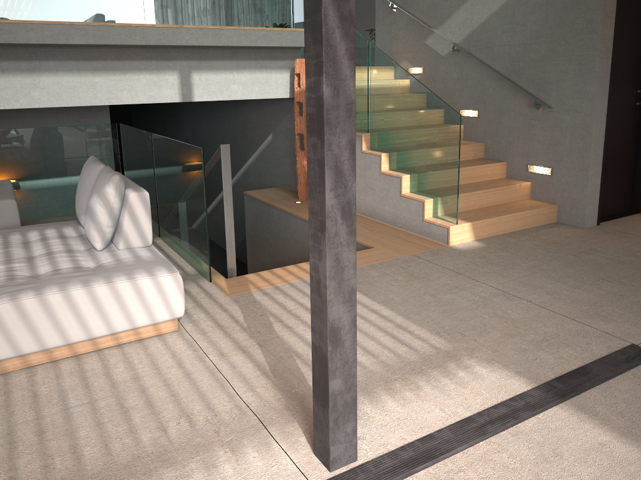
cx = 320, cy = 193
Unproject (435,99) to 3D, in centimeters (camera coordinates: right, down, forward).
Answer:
(100, -82, 480)

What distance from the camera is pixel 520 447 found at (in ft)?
7.26

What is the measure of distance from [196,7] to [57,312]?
3.88m

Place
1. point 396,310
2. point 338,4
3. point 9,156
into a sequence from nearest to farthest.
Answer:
point 338,4, point 396,310, point 9,156

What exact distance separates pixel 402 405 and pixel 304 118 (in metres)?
4.32

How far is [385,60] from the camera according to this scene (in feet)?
17.5

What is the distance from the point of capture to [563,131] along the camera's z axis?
5.26 meters

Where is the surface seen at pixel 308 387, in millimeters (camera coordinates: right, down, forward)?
(-58, 922, 2632)

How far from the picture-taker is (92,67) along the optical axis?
542cm

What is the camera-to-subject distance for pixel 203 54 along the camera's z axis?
19.5 ft

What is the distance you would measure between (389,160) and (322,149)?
3.71 m

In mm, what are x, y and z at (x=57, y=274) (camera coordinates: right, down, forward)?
(-1450, 444, 3048)

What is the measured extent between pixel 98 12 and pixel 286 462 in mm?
4650

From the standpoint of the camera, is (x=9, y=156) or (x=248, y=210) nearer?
(x=9, y=156)

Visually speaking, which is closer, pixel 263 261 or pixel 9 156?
pixel 9 156

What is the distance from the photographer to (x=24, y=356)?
2814 millimetres

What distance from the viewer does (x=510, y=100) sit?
226 inches

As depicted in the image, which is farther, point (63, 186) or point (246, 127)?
point (246, 127)

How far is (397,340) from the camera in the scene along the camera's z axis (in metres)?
3.08

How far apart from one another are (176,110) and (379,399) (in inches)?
376

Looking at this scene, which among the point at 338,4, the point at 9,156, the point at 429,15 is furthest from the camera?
the point at 429,15

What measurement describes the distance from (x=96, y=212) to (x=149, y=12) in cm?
282

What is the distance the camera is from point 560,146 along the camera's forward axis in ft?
17.4
